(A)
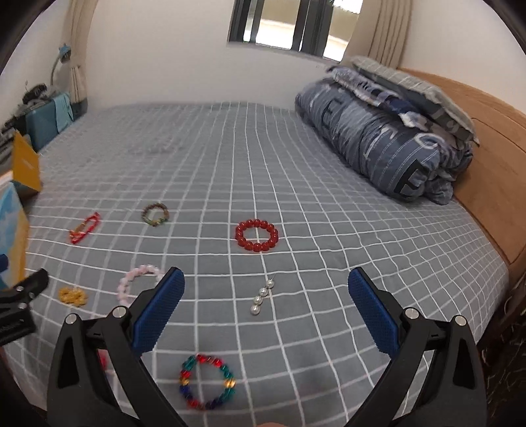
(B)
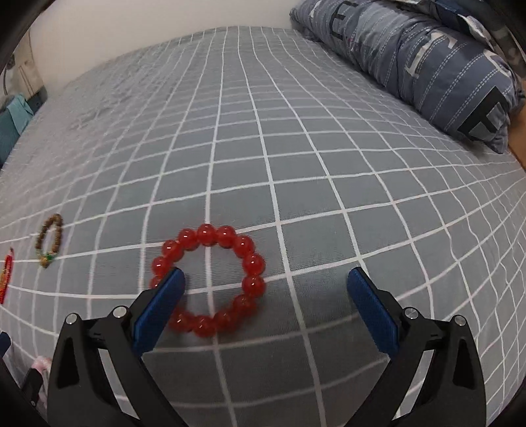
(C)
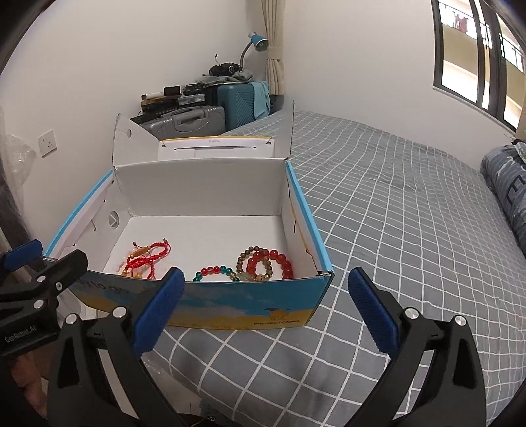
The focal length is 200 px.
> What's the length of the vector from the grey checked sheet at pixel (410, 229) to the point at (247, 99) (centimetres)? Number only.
102.9
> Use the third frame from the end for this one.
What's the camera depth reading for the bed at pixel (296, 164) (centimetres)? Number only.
64.3
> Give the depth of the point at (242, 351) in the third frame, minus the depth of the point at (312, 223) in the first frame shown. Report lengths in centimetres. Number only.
-19.9
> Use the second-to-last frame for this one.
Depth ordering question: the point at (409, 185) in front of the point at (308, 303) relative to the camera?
no
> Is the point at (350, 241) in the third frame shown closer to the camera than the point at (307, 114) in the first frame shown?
yes
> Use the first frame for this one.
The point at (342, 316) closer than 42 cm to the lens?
yes
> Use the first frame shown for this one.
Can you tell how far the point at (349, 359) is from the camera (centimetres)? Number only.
18.7
